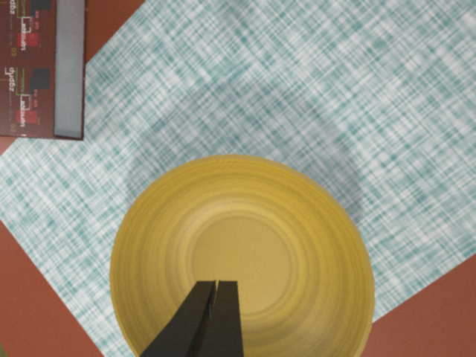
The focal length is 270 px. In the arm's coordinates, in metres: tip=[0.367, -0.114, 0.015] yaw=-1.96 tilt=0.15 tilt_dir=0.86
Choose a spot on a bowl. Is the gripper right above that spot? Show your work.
Bowl: pixel (251, 245)
Going straight down, the gripper lands at: (247, 228)
Gap right in the image: about 0.004 m
Gap up in the image: about -0.012 m
Image right, in the arm's axes = (cos(yaw), sin(yaw)) = (cos(-1.96), sin(-1.96)) = (-0.379, -0.925)
Image up, in the arm's axes = (-sin(yaw), cos(yaw)) = (0.925, -0.379)
Move = gap right * image right + gap up * image up = 0.004 * (-0.379, -0.925) + (-0.012) * (0.925, -0.379) = (-0.013, 0.001) m
New position = tip + move = (0.367, -0.114) + (-0.013, 0.001) = (0.354, -0.113) m
Distance to move = sqrt((-0.013)^2 + 0.001^2) = 0.013 m
Lined up (within 0.02 m)? 0.013 < 0.02, so yes
